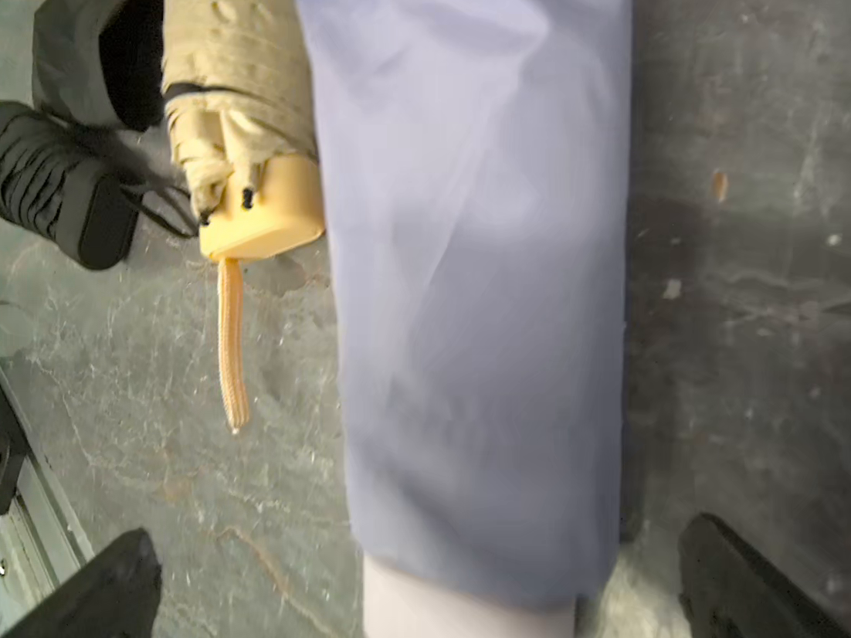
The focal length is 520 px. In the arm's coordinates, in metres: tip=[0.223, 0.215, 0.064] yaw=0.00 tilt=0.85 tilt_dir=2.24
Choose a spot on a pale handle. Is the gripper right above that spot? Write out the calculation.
Pale handle: at (469, 636)
Going straight down, the gripper lands at: (536, 507)
Offset right in the picture ≈ -0.006 m
Offset up in the picture ≈ -0.022 m
Picture right, in the arm's axes = (cos(yaw), sin(yaw)) = (cos(0.00), sin(0.00)) = (1.000, 0.000)
Picture up, in the arm's axes = (-sin(yaw), cos(yaw)) = (0.000, 1.000)
Move = offset right * picture right + offset up * picture up = -0.006 * (1.000, 0.000) + (-0.022) * (0.000, 1.000) = (-0.006, -0.022) m
New position = tip + move = (0.223, 0.215) + (-0.006, -0.022) = (0.217, 0.193) m
Distance to move = sqrt((-0.006)^2 + (-0.022)^2) = 0.023 m
Lined up (within 0.02 m)? 0.023 >= 0.02, so no
